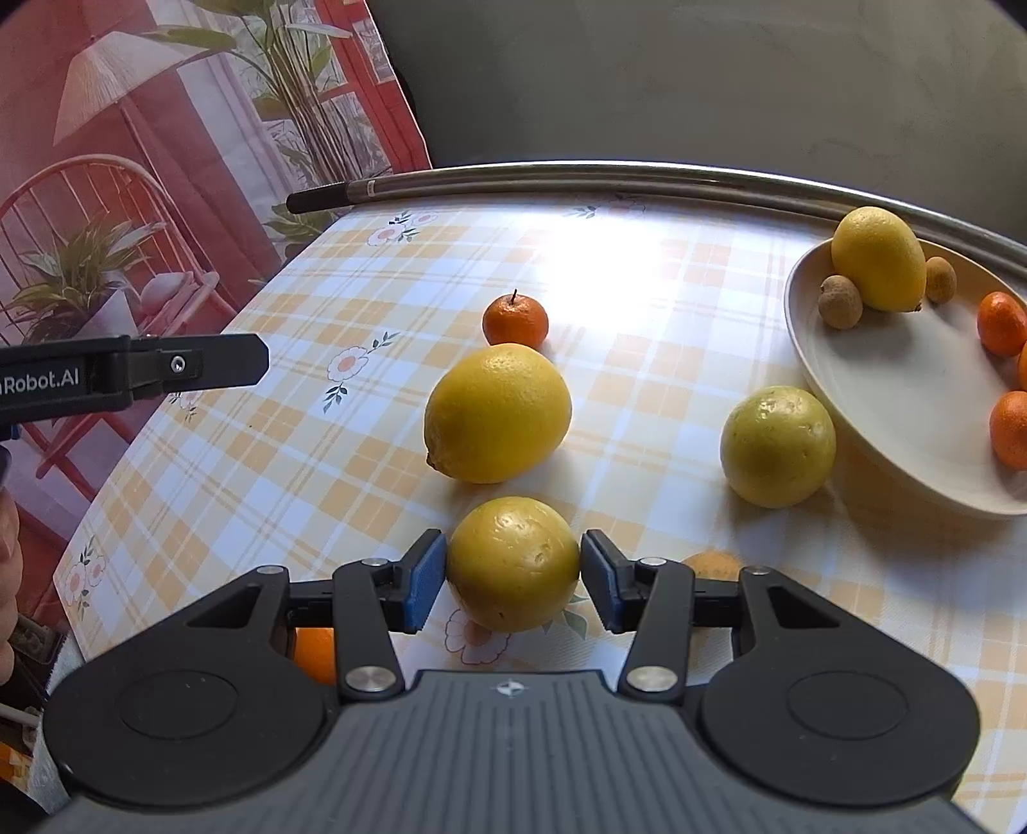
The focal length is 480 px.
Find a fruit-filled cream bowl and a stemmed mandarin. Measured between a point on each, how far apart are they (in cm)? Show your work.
Fruit-filled cream bowl: at (898, 398), depth ~ 17.5 cm
Stemmed mandarin: at (515, 319), depth ~ 24.3 cm
Gap in the image plane ~ 19.0 cm
Depth gap = 24.3 - 17.5 = 6.8 cm
Total distance = sqrt(gap in the image plane**2 + depth gap**2) = sqrt(19.0**2 + 6.8**2) = 20.2 cm
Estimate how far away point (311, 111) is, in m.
0.656
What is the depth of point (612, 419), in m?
0.218
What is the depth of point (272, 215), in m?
0.698
